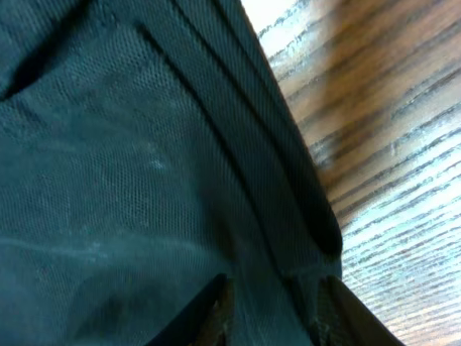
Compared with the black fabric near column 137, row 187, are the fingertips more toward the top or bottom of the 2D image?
Bottom
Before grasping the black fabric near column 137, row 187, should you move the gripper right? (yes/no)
No
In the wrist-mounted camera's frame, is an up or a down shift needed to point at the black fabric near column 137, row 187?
Up
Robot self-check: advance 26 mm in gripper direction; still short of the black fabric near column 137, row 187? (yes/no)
No
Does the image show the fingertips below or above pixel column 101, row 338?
Above
